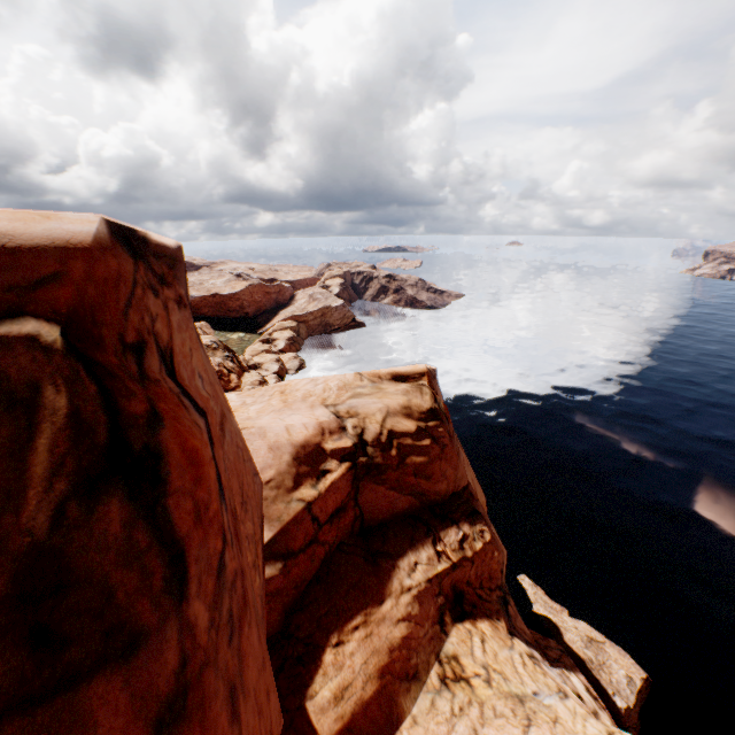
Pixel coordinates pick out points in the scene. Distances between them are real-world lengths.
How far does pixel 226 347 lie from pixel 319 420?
51.5 m

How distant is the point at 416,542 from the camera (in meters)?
15.3

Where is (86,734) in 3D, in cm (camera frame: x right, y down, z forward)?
(-135, 176, 176)

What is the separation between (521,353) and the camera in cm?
7912

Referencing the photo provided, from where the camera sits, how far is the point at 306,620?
38.1ft

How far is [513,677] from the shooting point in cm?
1240

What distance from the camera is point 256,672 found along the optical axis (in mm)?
3805

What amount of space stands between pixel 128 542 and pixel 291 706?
11.0 metres

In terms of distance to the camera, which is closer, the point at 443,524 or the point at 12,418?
the point at 12,418

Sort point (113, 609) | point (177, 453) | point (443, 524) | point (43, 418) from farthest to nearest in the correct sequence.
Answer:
point (443, 524), point (177, 453), point (43, 418), point (113, 609)

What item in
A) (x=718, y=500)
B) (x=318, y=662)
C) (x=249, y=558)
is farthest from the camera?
(x=718, y=500)

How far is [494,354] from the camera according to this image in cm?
7875

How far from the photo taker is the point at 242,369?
61438 millimetres

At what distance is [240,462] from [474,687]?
38.1 ft

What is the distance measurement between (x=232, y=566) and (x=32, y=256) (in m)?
3.26

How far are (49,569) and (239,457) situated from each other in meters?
4.92

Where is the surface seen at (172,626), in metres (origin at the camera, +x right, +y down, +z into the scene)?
(-1.27, 1.69, 2.40)

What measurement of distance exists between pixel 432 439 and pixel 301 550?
27.5 feet

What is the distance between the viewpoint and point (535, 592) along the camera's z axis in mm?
29203

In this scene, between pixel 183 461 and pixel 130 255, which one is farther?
pixel 130 255

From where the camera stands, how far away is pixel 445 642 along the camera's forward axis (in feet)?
43.9

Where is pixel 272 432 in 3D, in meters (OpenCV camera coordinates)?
(-3.87, 2.65, 15.01)

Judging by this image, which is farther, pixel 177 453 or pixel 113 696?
pixel 177 453
